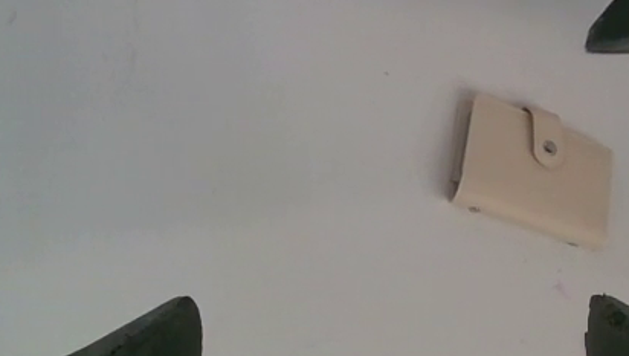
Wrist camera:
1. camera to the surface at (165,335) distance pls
0.129 m
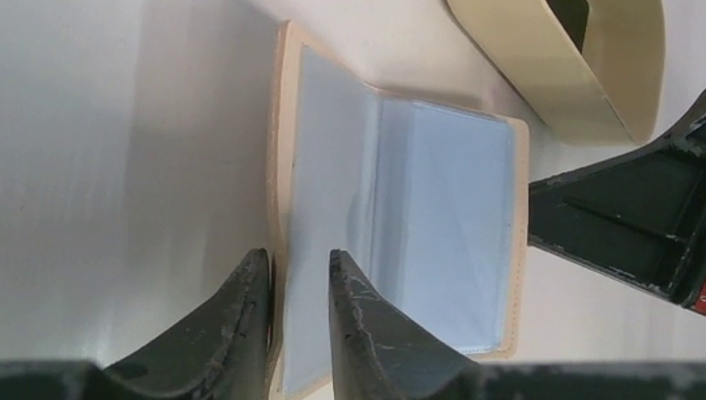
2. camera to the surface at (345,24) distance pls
0.202 m
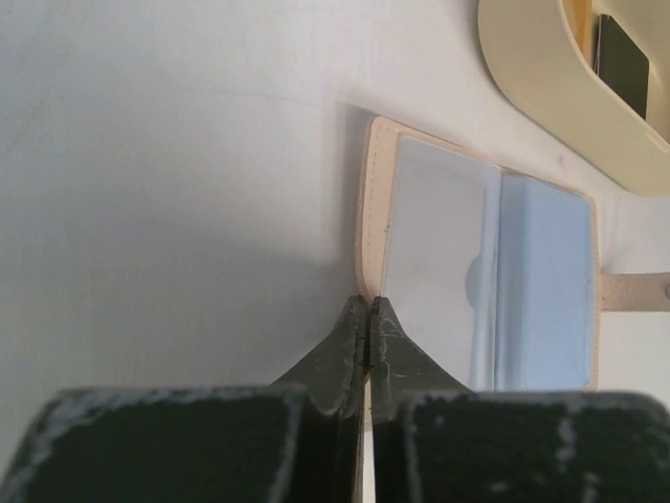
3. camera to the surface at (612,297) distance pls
0.224 m
